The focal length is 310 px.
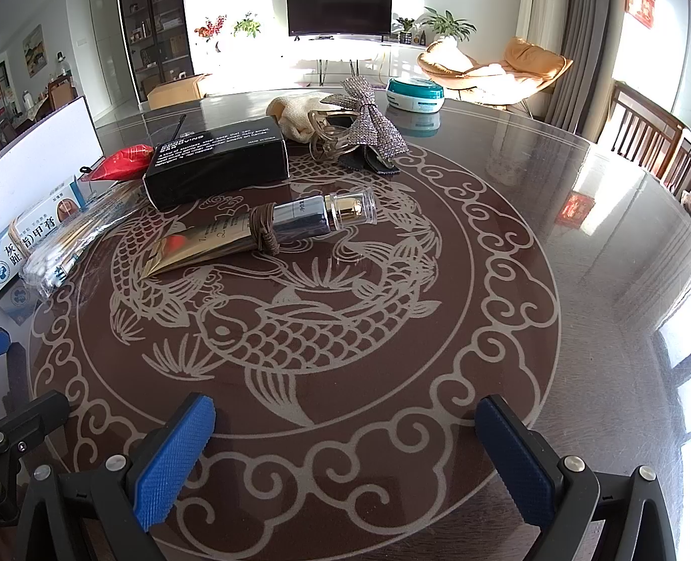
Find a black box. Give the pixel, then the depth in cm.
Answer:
[218, 164], 18.7 cm

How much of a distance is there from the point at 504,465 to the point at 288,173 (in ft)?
0.701

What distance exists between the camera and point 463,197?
204 mm

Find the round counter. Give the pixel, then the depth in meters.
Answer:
[589,274], 0.160 meters

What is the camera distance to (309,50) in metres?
2.042

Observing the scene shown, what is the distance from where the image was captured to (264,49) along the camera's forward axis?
82.05 inches

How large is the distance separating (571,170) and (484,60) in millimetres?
2126

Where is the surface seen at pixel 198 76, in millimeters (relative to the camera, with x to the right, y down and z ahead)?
(-1274, -1841, 2075)

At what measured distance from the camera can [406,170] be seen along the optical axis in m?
0.227

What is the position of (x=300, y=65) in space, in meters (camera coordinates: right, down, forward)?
(-0.378, -1.868, 2.175)

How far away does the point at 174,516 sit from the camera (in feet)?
0.252

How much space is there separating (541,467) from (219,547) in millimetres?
108

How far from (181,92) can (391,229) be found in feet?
9.472

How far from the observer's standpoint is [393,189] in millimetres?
207

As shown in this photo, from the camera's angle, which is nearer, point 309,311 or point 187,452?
point 187,452

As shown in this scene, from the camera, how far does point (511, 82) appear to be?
1.192m

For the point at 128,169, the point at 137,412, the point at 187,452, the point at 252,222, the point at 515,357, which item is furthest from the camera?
the point at 128,169

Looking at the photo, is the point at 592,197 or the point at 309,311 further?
the point at 592,197

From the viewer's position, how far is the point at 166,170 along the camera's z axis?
0.174 m
